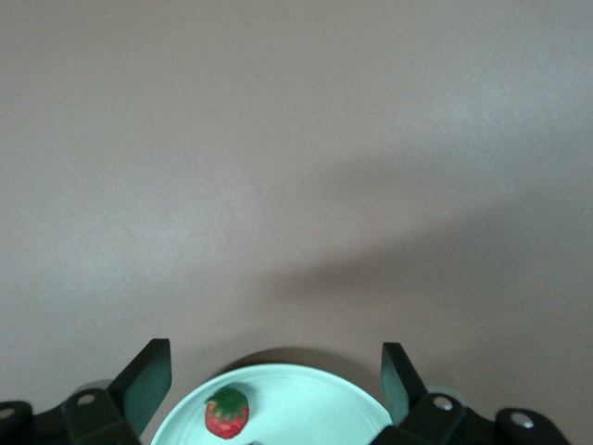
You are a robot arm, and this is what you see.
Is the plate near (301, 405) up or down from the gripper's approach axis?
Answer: The gripper should go down.
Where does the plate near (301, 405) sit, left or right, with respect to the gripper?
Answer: Looks like right.
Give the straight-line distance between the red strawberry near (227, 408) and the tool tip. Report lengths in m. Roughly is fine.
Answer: I'd put it at 0.10 m.
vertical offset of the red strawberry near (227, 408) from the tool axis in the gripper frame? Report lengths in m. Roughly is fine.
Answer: You'd move 0.07 m down.
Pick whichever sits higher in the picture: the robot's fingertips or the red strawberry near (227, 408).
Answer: In the picture, the robot's fingertips appear higher than the red strawberry near (227, 408).
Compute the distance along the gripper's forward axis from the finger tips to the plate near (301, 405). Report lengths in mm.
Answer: 96 mm or so.
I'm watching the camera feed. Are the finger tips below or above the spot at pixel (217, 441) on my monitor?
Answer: In the image, the finger tips are above the spot at pixel (217, 441).
